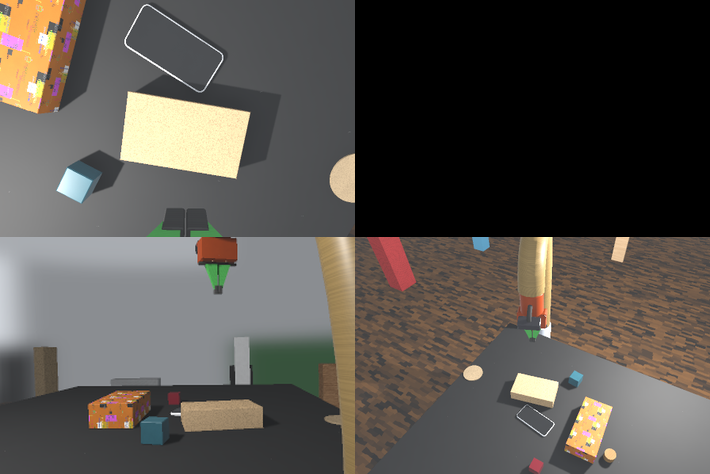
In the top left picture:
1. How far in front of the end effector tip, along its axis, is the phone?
30.8 cm.
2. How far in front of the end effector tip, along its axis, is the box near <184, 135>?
26.9 cm.
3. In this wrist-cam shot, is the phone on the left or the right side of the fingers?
Left.
